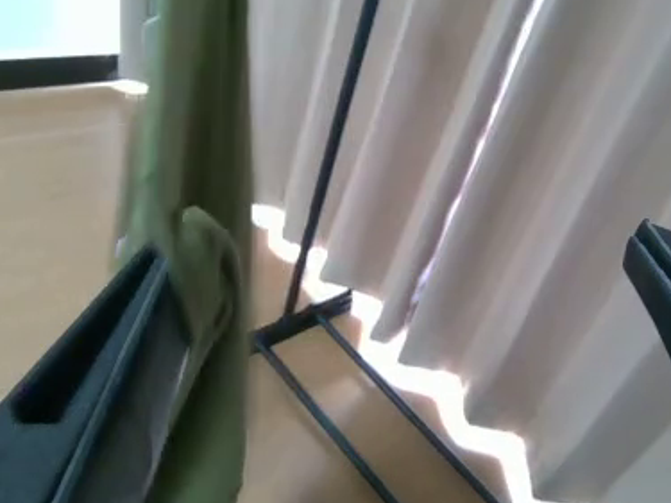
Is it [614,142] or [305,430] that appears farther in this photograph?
[305,430]

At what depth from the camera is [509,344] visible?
1.018 meters

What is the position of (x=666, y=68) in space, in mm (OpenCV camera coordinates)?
(419, -231, 700)

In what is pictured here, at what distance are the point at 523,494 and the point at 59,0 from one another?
1.873 meters

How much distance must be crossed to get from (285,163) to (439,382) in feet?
1.985

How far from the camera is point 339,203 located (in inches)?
48.74

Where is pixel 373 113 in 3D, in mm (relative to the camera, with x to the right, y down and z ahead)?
(74, -261, 1103)

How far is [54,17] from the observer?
1.844 meters

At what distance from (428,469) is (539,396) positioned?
252mm

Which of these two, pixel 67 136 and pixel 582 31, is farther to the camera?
pixel 67 136

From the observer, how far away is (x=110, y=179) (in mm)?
1553

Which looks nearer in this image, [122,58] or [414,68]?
[414,68]

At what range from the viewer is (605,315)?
33.98 inches

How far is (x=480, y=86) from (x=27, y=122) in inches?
53.30

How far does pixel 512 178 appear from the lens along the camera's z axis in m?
0.931

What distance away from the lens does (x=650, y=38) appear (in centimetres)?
69.0

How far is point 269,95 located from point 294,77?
172mm

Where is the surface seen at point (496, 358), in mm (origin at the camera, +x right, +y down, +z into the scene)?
(301, 200, 1050)

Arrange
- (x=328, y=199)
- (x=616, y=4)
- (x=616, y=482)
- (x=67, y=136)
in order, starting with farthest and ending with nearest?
(x=67, y=136) → (x=328, y=199) → (x=616, y=482) → (x=616, y=4)

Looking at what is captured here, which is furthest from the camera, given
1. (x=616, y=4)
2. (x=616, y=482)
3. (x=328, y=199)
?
(x=328, y=199)

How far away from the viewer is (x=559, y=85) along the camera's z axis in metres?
0.837

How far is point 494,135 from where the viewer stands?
2.963 feet

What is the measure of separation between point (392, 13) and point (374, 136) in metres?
0.233
